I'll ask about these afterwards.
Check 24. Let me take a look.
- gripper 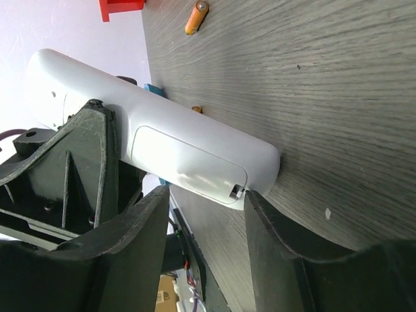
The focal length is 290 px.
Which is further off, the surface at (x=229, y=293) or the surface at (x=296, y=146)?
the surface at (x=229, y=293)

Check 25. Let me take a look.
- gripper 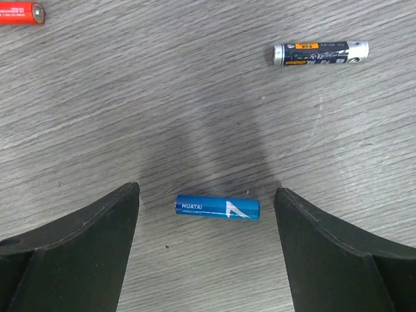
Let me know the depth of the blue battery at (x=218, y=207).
0.145 m

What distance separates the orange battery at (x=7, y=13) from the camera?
0.138 m

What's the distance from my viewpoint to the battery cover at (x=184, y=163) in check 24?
0.145 m

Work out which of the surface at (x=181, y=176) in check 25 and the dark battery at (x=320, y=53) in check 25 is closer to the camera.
the dark battery at (x=320, y=53) in check 25

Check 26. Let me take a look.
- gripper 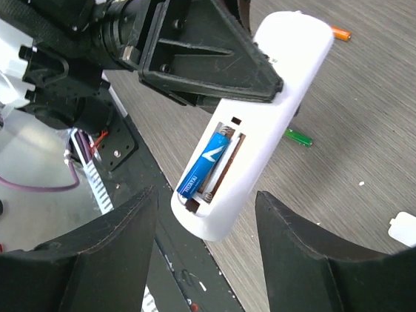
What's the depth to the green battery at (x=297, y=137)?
0.337 m

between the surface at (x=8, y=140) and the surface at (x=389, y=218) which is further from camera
the surface at (x=8, y=140)

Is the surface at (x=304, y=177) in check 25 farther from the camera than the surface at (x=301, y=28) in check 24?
yes

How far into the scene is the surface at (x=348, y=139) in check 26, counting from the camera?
0.317 m

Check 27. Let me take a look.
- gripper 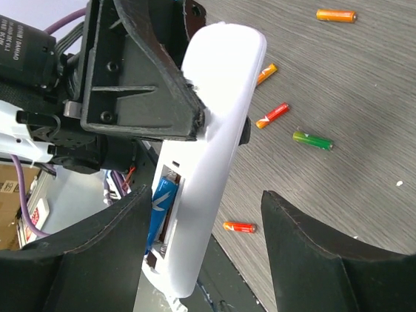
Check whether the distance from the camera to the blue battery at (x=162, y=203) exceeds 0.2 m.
no

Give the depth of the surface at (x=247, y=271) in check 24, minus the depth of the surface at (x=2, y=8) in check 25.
0.097 m

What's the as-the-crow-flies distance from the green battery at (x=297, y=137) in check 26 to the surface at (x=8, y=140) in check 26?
0.648 m

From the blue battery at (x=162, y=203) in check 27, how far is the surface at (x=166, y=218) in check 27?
0.010 m

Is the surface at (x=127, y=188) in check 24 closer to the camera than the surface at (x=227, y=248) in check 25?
no

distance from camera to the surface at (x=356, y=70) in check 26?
0.330 m

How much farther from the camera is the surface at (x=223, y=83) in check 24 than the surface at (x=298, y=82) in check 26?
0.062 m

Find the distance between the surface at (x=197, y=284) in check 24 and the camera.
0.456 m

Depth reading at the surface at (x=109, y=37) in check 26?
0.227 m

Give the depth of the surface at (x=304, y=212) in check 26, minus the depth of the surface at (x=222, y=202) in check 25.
0.176 m

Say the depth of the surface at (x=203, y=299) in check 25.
0.164 m

